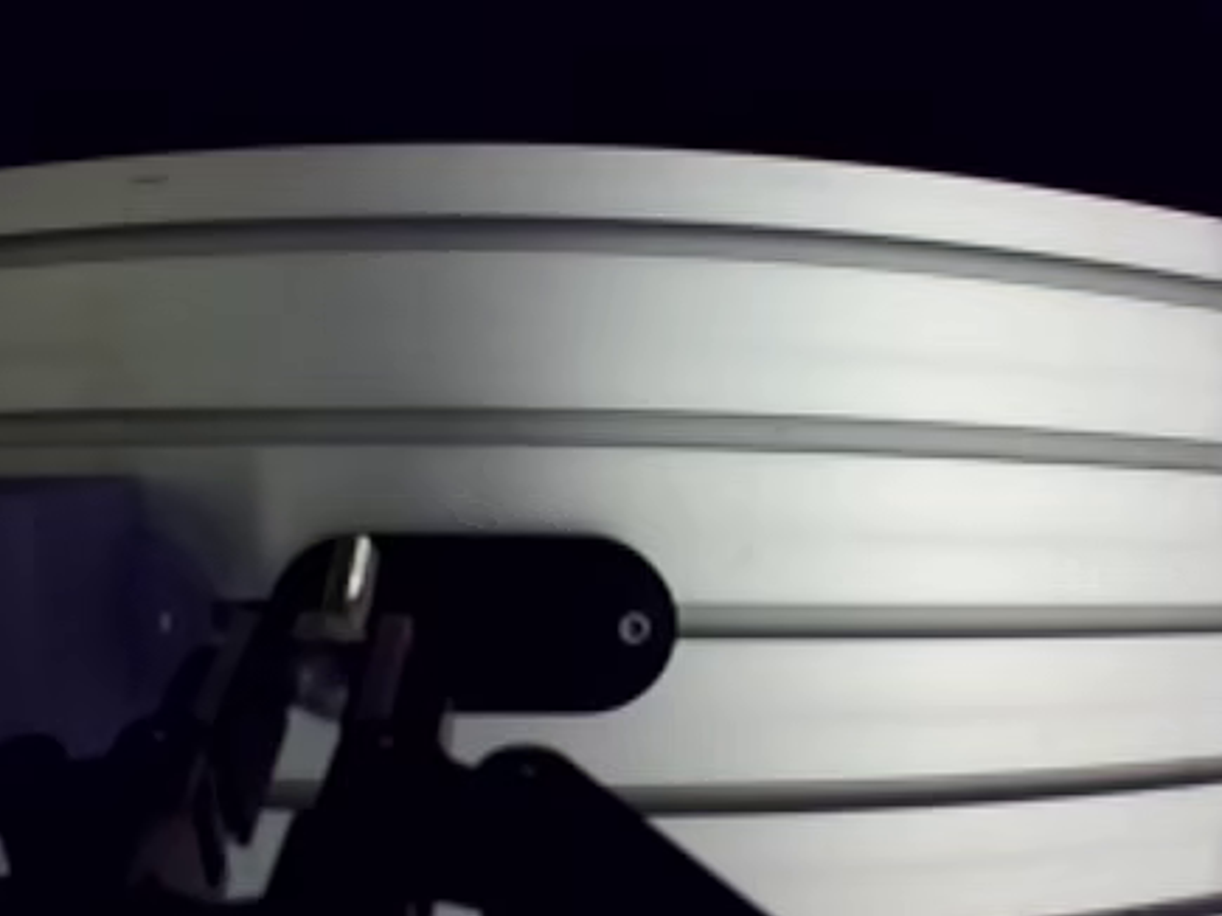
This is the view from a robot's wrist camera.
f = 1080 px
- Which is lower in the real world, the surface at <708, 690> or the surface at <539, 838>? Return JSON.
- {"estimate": "surface at <708, 690>"}
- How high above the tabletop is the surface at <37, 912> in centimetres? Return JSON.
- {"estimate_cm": 18.5}
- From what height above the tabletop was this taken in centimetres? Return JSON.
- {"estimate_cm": 27.7}
